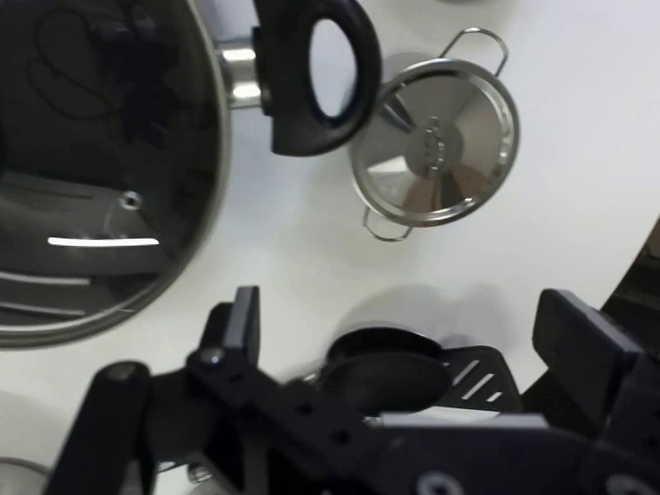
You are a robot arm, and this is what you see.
how far between point (360,439) and point (346,90)
(Unit: cm) Round it.
29 cm
What's the camera depth reading for point (320,466)? (Unit: cm) Round it.
8 cm
What distance separates point (208,51) from the camera? (Unit: cm) Round it.
22 cm
Point (465,359) and point (346,90): which of them is farther from the lens?
point (465,359)
Determine whether point (611,160) or point (360,439) is closer to the camera.
point (360,439)
What depth does the camera see point (491,251) at? (Unit: cm) Round it.
40 cm
Determine the distance from point (465,359) to point (320,466). (Unit: cm) Round it.
37 cm
